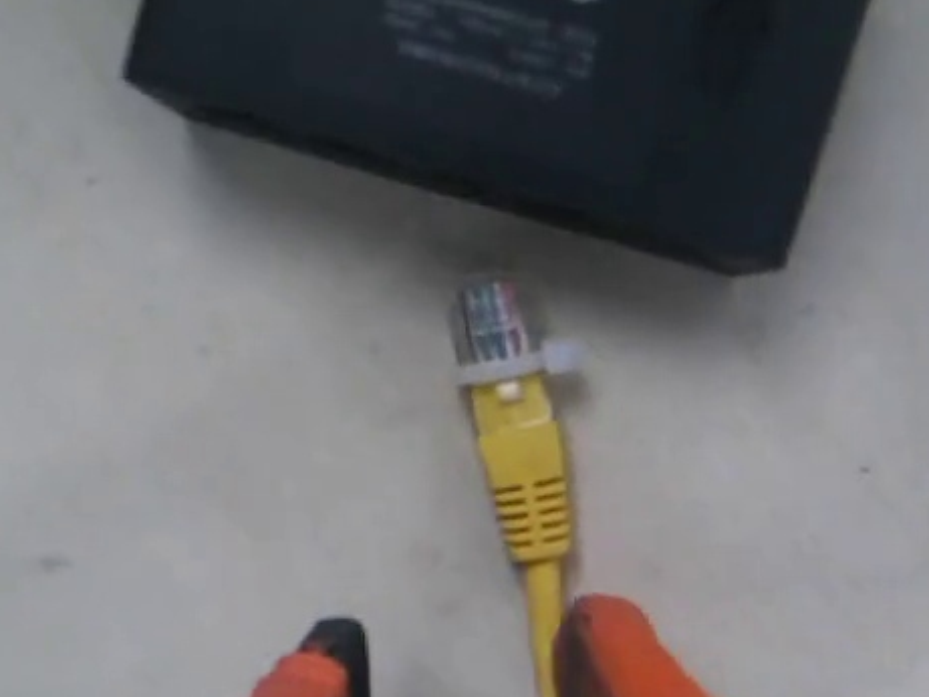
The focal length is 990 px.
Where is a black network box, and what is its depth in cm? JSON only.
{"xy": [649, 115], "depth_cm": 11.1}
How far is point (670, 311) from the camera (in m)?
0.14
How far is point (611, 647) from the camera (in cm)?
10.3
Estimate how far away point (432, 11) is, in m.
0.11
